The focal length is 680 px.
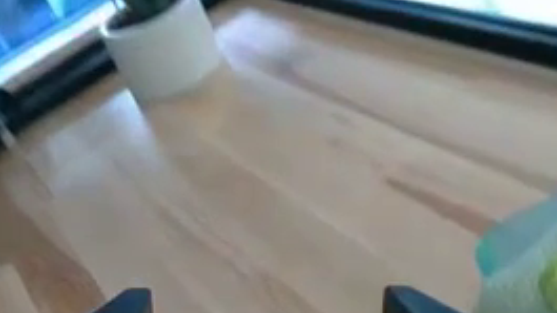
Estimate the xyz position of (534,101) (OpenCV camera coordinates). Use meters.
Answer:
(0.160, -0.034, 0.455)

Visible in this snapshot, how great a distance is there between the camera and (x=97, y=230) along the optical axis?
0.51 metres

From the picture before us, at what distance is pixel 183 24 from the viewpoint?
62.4 cm

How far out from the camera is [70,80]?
736mm

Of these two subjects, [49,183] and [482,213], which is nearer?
[482,213]

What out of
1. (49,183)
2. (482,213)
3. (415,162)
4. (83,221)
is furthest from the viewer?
(49,183)

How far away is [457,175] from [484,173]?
0.052 ft

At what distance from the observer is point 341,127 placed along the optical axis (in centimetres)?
50.6

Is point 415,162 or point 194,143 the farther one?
point 194,143

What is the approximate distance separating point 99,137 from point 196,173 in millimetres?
154

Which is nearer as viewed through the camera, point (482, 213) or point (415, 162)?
point (482, 213)

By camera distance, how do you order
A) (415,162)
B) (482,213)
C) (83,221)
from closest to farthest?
1. (482,213)
2. (415,162)
3. (83,221)

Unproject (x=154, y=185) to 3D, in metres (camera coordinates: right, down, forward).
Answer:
(-0.097, 0.023, 0.529)

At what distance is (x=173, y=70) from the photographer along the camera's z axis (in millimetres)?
633

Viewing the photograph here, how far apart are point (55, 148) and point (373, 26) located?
0.32 meters

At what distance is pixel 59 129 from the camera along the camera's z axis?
680 mm

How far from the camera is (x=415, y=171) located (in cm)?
43.8

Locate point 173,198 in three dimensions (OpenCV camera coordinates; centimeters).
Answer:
(-7.9, 3.1, 50.6)

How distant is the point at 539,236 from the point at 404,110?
0.26 m

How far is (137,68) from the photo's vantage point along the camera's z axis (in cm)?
63.3

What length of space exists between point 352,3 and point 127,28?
210 millimetres

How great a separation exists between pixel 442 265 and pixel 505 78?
0.570 ft

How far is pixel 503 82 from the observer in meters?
0.48
